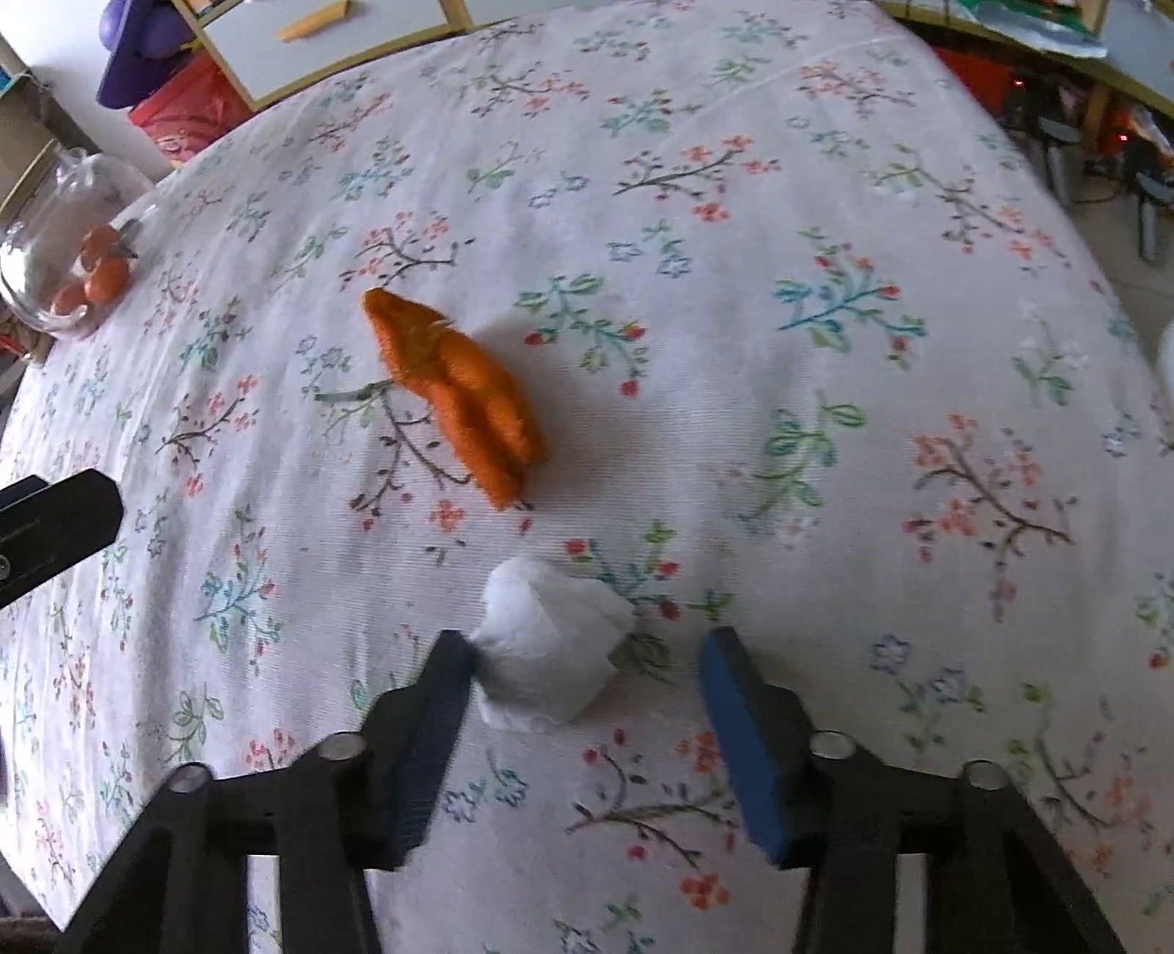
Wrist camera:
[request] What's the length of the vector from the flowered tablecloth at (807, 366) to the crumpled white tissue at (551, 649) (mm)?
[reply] It's about 98 mm.
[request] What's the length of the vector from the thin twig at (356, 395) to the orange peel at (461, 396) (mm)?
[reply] It's about 52 mm.
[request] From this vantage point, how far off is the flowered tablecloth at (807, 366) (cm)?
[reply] That's 13.0 cm.
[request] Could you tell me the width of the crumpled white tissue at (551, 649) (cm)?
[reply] It measures about 3.2 cm.
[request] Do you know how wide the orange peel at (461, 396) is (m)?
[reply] Probably around 0.021 m.
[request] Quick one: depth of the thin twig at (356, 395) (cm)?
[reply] I'd say 15.7 cm.
